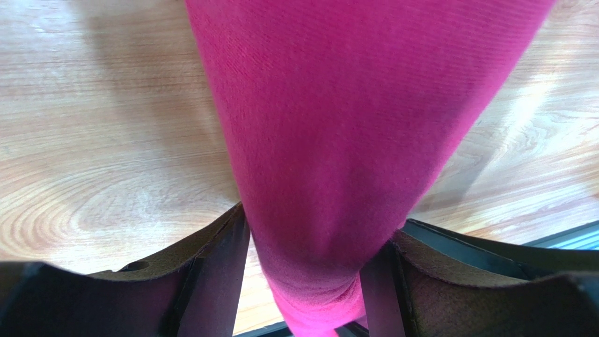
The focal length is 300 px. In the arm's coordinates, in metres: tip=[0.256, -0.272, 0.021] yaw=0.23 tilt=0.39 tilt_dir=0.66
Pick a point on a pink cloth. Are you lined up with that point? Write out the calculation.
Pink cloth: pixel (351, 126)
Going straight down, the gripper lands at: (302, 210)
Offset right in the picture ≈ 0.010 m
Offset up in the picture ≈ 0.057 m
Picture right, in the arm's axes = (cos(yaw), sin(yaw)) = (cos(0.23), sin(0.23)) = (0.974, 0.228)
Picture up, in the arm's axes = (-sin(yaw), cos(yaw)) = (-0.228, 0.974)
Move = offset right * picture right + offset up * picture up = 0.010 * (0.974, 0.228) + 0.057 * (-0.228, 0.974) = (-0.003, 0.058) m
New position = tip + move = (0.256, -0.272) + (-0.003, 0.058) = (0.253, -0.214) m
Length of the move = sqrt((-0.003)^2 + 0.058^2) = 0.058 m
Lined up (within 0.02 m)? 0.058 >= 0.02, so no
